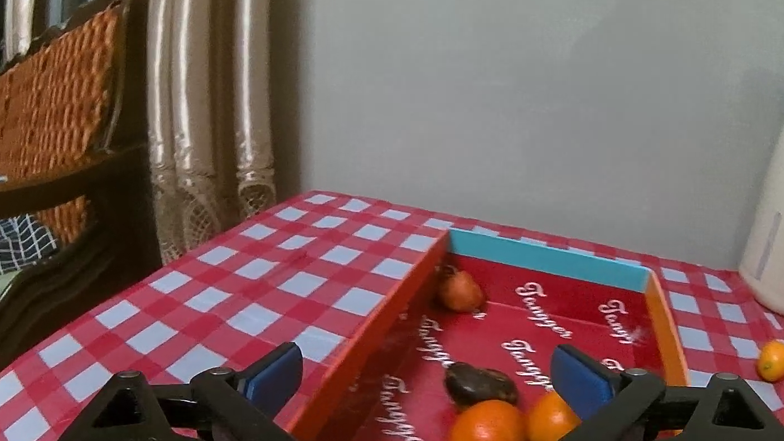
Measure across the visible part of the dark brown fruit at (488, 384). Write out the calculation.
True size ≈ 3.8 cm
Edge pixels: (444, 384), (514, 384)
Apparent size = 514 − 444 = 70 px
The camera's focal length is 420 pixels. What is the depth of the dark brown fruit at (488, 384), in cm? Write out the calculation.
Depth = focal length × true size / apparent size = 420 × 3.8 / 70 = 22.8 cm
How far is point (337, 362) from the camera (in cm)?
17.7
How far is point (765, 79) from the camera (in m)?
0.352
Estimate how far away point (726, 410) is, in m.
0.076
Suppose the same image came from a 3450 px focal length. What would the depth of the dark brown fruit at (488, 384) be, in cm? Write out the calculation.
Depth = focal length × true size / apparent size = 3450 × 3.8 / 70 = 187.3 cm
